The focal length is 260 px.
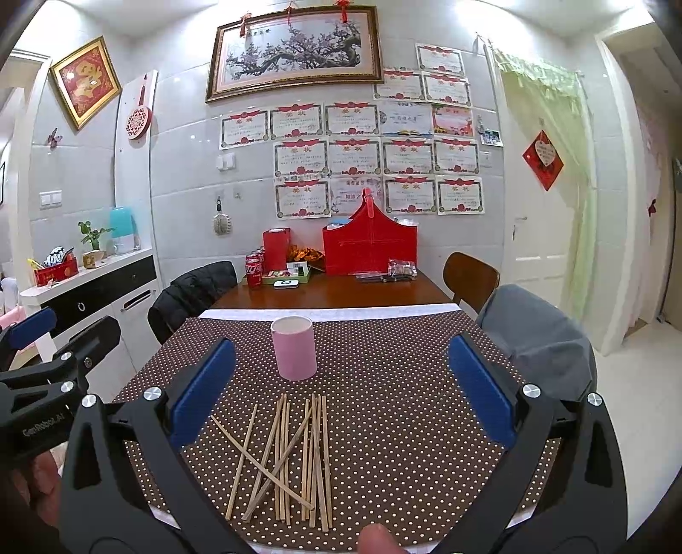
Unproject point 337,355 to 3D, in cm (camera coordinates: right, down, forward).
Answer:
(-0.9, 19.9, 54.4)

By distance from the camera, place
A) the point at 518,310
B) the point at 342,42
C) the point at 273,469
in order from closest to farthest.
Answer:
1. the point at 273,469
2. the point at 518,310
3. the point at 342,42

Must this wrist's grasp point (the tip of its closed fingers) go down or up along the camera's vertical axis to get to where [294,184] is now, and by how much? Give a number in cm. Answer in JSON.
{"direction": "up", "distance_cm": 42.4}

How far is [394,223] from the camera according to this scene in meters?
1.074

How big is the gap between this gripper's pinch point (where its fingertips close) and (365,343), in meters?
0.484

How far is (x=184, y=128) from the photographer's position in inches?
45.37

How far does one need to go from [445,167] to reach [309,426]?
1.272m

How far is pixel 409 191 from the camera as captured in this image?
48.87 inches

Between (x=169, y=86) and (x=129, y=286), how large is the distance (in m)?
1.214

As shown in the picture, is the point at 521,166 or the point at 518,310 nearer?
the point at 518,310

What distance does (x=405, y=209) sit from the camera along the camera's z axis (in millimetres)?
1263

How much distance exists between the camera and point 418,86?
1104 mm

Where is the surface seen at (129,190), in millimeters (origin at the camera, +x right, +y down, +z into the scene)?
(-1334, -458, 1201)

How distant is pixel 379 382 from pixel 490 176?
1.267 meters

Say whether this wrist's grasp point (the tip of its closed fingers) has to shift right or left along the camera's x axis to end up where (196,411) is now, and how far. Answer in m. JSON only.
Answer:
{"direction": "left", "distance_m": 0.050}

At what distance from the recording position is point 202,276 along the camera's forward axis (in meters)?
0.934

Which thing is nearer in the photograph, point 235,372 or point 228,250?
point 235,372

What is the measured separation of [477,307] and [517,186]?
3.098 ft

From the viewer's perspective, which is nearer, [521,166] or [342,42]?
[342,42]

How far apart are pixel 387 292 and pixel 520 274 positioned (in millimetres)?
1130

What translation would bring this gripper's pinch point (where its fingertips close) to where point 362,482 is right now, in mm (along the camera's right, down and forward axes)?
(25, 236, 113)

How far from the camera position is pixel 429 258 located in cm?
131.7

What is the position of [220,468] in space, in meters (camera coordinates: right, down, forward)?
(-0.168, 0.282, 0.250)

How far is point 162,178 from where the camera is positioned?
1219 millimetres

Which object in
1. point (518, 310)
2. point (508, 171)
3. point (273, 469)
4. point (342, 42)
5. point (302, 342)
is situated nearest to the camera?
point (273, 469)

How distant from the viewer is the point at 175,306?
75.7 centimetres

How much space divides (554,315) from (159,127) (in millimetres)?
1979
